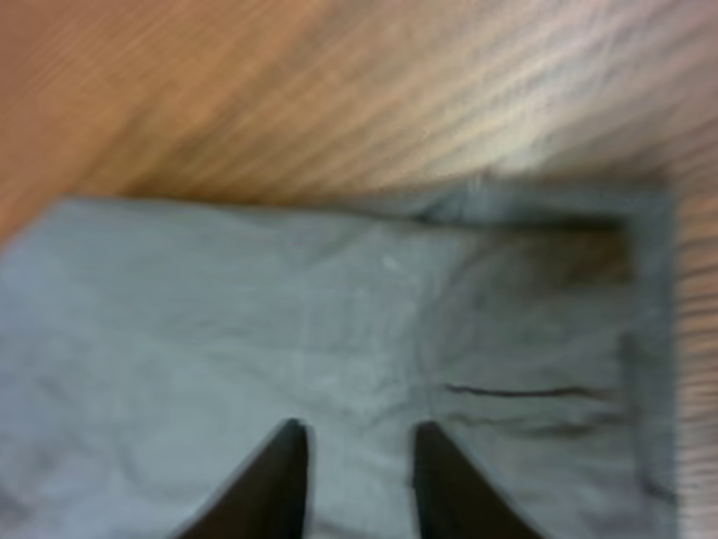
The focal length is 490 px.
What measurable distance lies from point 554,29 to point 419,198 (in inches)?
2.82

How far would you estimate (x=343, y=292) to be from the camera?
21.0 cm

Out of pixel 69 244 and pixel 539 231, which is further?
pixel 69 244

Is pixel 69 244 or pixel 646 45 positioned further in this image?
pixel 69 244

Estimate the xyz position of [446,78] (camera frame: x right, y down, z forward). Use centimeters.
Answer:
(3.1, -6.8, 17.3)

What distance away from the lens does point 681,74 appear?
14.6 cm

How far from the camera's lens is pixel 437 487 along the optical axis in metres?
0.068

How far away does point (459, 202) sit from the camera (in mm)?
181

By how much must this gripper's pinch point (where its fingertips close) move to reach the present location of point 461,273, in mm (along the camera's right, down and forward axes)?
(40, -33, 92)

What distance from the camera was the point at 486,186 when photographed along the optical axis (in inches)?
6.93

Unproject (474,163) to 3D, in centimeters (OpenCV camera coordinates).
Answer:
(4.2, -3.8, 17.6)

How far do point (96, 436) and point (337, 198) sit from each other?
0.748 feet

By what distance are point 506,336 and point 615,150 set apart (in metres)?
0.075

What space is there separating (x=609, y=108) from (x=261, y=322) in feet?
0.547

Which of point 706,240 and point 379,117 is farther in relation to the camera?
point 379,117

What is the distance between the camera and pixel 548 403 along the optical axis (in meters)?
0.185

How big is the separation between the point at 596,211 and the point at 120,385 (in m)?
0.264

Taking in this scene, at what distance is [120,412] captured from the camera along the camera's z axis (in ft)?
0.941

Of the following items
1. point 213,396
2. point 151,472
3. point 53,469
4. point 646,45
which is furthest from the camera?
point 53,469

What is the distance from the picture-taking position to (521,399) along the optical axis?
0.619ft

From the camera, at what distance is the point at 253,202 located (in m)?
0.217

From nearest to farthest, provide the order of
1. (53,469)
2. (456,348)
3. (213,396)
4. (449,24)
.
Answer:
(449,24), (456,348), (213,396), (53,469)

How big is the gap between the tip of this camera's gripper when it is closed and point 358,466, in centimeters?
14.3

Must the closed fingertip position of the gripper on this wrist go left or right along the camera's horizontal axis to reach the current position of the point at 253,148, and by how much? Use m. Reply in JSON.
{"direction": "left", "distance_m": 0.046}

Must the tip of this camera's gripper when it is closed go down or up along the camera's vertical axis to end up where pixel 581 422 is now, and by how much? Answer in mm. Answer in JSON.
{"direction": "down", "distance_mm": 23}

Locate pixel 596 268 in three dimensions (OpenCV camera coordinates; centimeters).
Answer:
(8.2, 0.0, 16.8)

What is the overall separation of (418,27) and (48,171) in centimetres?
21.6
